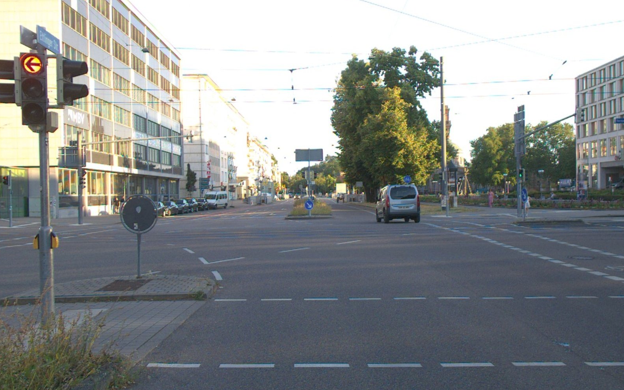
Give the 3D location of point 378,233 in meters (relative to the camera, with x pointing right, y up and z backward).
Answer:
(2.50, -1.38, -23.63)

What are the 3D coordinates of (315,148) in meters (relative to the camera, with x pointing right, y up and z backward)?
(0.22, 3.20, -46.18)

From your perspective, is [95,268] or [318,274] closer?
[318,274]

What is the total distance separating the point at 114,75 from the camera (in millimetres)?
67695

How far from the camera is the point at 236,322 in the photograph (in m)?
8.03

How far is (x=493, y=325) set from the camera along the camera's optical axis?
774 centimetres

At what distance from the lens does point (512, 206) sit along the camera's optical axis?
52164 millimetres

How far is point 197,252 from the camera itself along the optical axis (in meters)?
17.5

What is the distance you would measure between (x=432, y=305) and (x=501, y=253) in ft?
25.7

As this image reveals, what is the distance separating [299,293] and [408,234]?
1308 cm

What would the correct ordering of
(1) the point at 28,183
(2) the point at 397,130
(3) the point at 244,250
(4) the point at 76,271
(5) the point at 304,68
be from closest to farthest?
(4) the point at 76,271 → (3) the point at 244,250 → (5) the point at 304,68 → (1) the point at 28,183 → (2) the point at 397,130

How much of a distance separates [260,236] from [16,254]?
842 centimetres

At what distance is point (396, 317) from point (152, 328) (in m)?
3.07

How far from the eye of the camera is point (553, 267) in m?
13.6

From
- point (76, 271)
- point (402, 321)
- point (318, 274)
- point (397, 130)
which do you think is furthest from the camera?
point (397, 130)

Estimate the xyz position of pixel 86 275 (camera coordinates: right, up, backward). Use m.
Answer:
(-4.81, -1.62, -13.66)

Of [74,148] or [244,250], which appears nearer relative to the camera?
[244,250]

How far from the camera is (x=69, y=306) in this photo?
9467 mm

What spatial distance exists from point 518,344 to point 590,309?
267 cm

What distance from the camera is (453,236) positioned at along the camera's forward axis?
21255 millimetres

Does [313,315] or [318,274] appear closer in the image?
[313,315]

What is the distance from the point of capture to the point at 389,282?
11.6 metres

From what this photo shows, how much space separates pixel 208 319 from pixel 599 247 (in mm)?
12884
